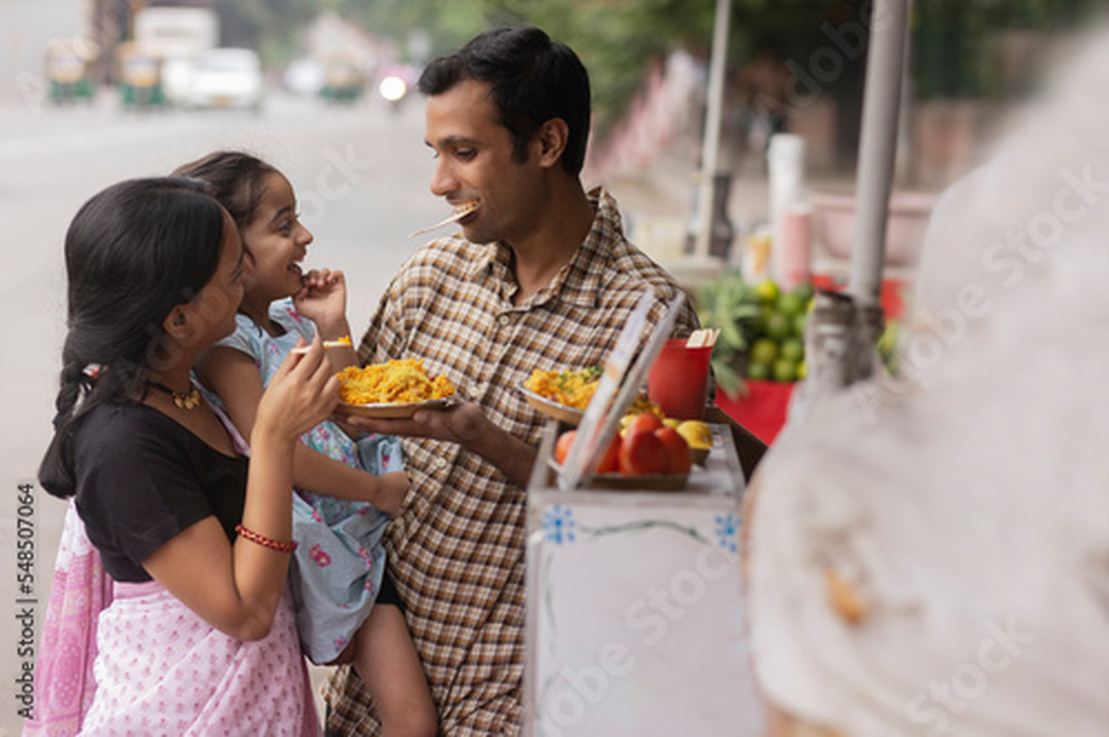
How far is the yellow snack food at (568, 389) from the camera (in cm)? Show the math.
Edges: (530, 374), (594, 394)
Real span ≈ 12.2 cm
Apparent span = sqrt((594 - 530)^2 + (394 - 374)^2) = 67 px
Focal length ≈ 1280 px
Distance = focal length * real span / apparent span = 1280 * 12.2 / 67 = 233.1 cm
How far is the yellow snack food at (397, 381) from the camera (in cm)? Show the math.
Edges: (340, 397), (454, 386)
Real span ≈ 21.9 cm
Apparent span = sqrt((454 - 340)^2 + (397 - 386)^2) = 115 px
Distance = focal length * real span / apparent span = 1280 * 21.9 / 115 = 243.8 cm
